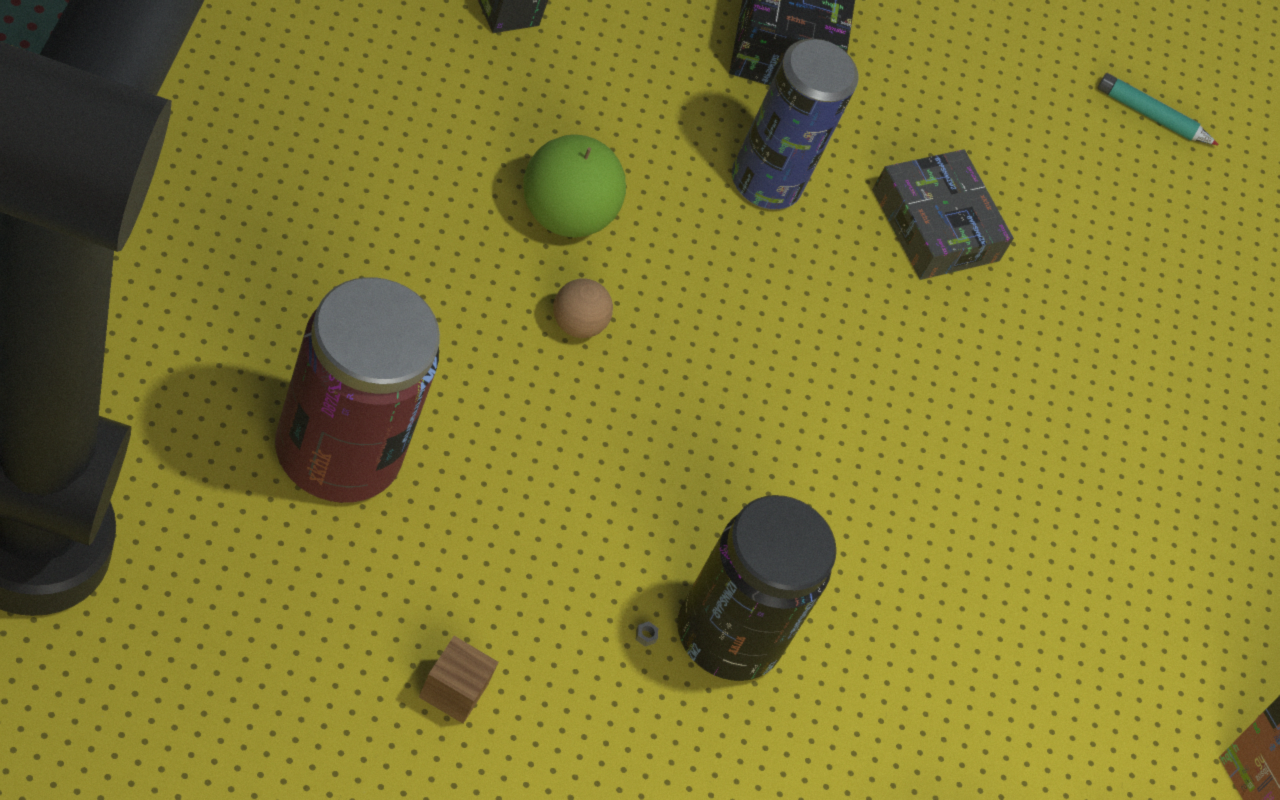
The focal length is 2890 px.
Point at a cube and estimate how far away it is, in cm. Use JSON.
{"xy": [458, 679], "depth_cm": 174.4}
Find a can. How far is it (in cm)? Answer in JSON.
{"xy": [794, 123], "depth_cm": 195.5}
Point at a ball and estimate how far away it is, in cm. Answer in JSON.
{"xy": [583, 308], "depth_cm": 190.8}
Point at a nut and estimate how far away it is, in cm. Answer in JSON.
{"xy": [646, 628], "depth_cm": 183.0}
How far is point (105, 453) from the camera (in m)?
1.64
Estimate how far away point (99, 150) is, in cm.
126.3
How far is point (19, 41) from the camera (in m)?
2.71
